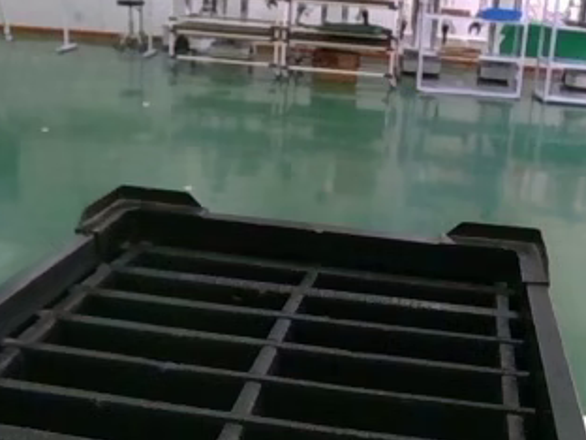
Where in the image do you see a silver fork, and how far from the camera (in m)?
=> Silver fork not visible
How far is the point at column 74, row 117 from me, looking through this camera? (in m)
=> 4.59 metres
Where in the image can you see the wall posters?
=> Not in view
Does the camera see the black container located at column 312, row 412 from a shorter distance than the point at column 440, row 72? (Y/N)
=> Y
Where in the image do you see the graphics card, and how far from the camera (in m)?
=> Not in this picture
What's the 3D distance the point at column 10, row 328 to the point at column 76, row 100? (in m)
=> 4.78 metres
